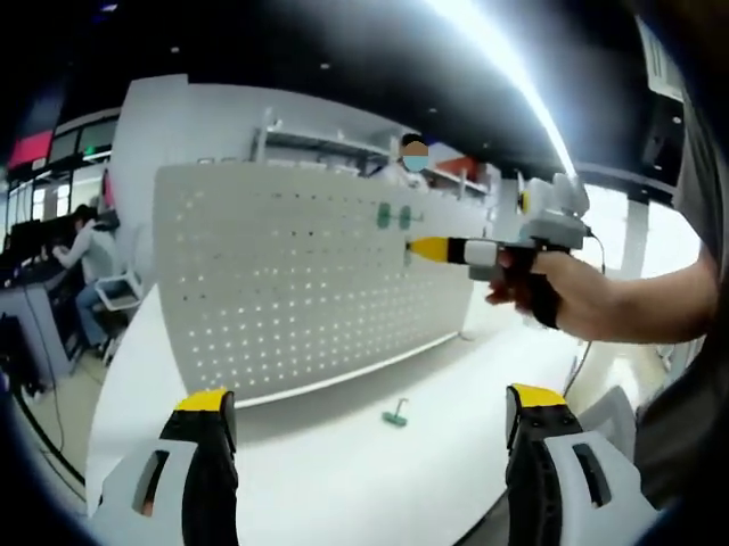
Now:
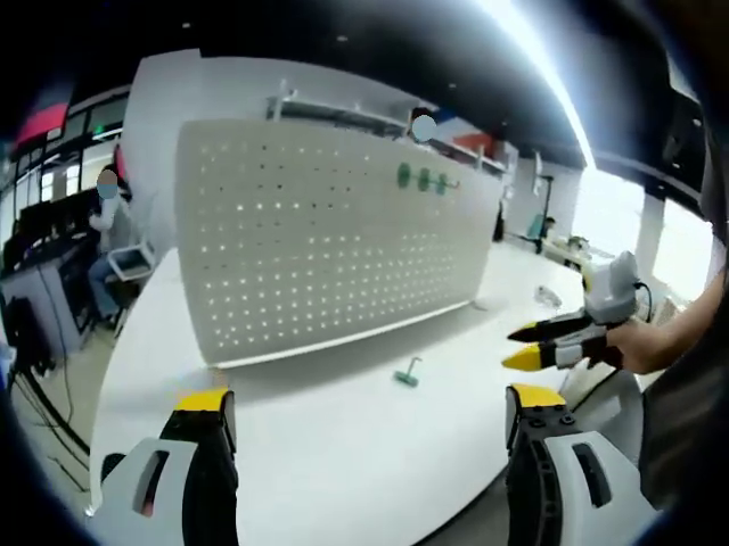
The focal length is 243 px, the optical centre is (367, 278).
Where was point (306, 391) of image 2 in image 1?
[295, 435]
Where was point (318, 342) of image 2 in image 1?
[304, 384]
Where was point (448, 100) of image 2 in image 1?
[429, 125]
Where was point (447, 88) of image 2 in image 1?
[427, 113]
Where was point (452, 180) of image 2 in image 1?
[434, 214]
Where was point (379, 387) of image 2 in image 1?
[367, 428]
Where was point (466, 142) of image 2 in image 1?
[449, 167]
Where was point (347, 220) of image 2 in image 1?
[328, 263]
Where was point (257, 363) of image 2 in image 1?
[245, 406]
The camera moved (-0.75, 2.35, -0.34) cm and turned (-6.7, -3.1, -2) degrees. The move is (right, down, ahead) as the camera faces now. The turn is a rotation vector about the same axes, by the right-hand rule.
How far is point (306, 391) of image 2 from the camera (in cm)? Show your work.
Match in image 1: (295, 435)
Lens distortion: too large to triangulate
Depth by eye ≈ 33.2 cm
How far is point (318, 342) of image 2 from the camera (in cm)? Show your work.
Match in image 1: (304, 384)
Lens distortion: too large to triangulate
Depth by eye ≈ 42.7 cm
